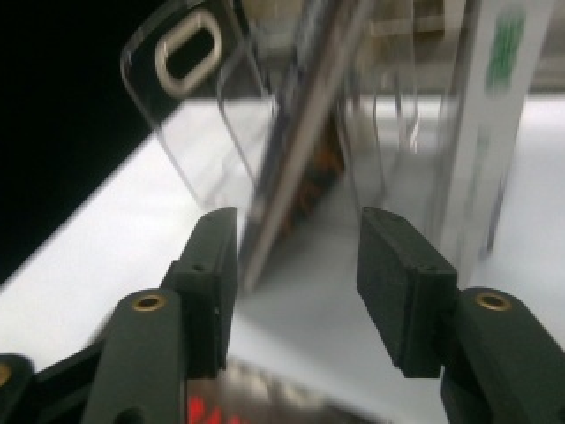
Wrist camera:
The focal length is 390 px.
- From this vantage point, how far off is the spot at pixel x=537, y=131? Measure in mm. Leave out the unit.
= 298
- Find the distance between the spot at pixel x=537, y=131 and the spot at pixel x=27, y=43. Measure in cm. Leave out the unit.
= 121.4
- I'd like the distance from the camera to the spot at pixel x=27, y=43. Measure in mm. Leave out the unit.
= 1015
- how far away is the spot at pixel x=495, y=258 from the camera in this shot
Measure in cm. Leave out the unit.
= 23.5
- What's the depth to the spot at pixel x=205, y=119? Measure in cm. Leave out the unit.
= 34.3
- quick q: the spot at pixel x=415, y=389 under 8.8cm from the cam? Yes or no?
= No.
